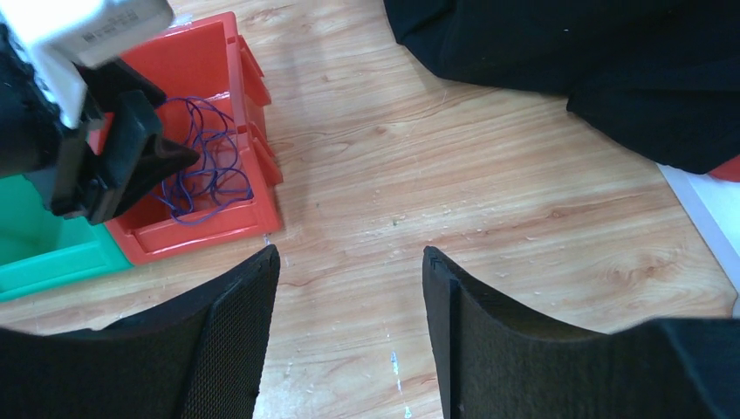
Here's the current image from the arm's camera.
### What's the lateral misalignment of the green bin at column 34, row 235 relative to the jaws in m?
0.292 left

### depth from camera for the green bin at column 34, row 235
Report lengths in m. Just the number.
0.333

